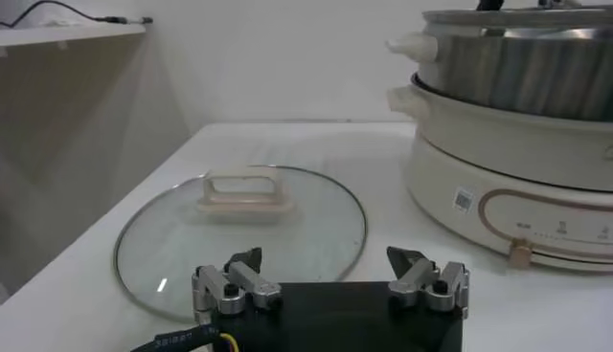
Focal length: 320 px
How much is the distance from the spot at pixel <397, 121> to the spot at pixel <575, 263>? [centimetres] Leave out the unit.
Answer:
46.8
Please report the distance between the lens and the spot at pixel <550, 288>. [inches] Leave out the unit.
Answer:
11.1
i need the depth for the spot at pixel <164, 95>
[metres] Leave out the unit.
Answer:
0.701
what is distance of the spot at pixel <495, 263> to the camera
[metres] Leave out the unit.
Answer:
0.312
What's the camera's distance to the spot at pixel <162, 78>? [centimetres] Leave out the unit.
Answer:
68.4
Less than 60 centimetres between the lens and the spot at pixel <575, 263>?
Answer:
yes
